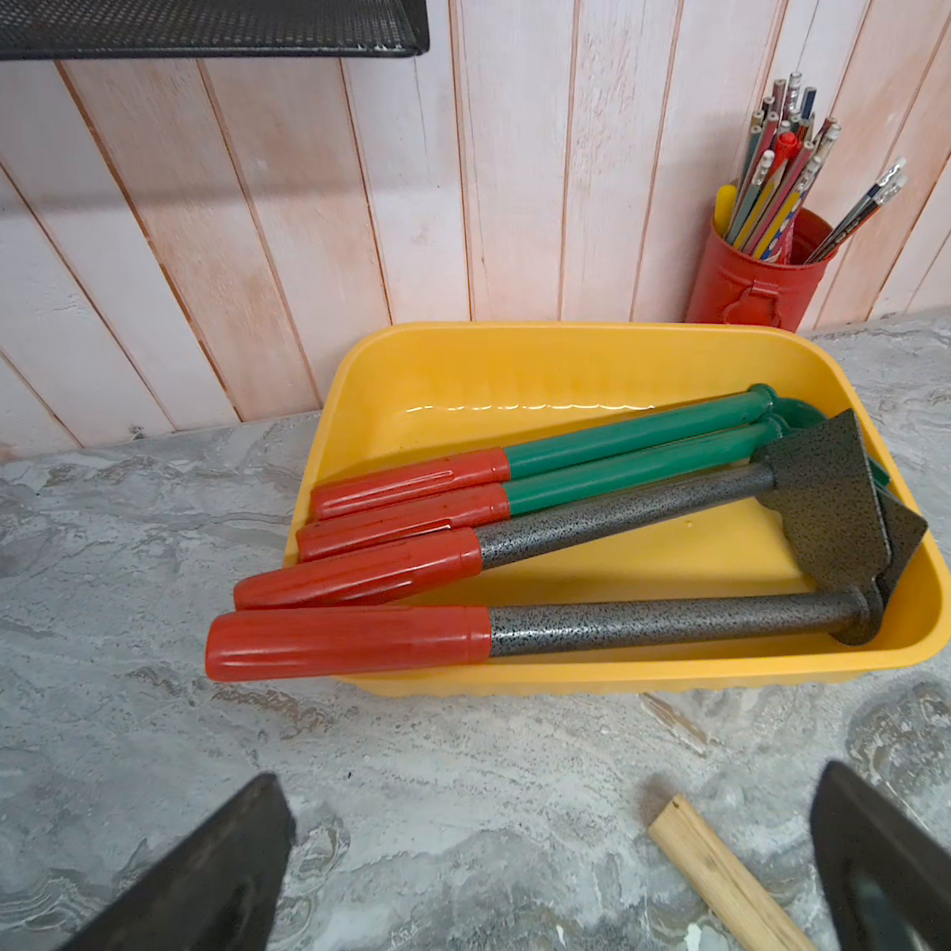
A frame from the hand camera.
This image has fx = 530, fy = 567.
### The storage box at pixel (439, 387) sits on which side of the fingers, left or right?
Left.

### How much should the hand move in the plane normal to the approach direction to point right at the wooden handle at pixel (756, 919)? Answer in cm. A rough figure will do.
Go 9 centimetres right and 18 centimetres down.

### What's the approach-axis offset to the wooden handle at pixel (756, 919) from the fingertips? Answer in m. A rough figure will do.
0.07 metres.

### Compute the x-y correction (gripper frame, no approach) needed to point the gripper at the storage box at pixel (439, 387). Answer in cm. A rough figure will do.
It's 8 centimetres left and 3 centimetres down.

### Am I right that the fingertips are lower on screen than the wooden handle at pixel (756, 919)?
No.

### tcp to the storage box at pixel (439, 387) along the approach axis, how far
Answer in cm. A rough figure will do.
Roughly 32 centimetres.

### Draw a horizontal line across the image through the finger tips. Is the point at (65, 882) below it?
Yes.

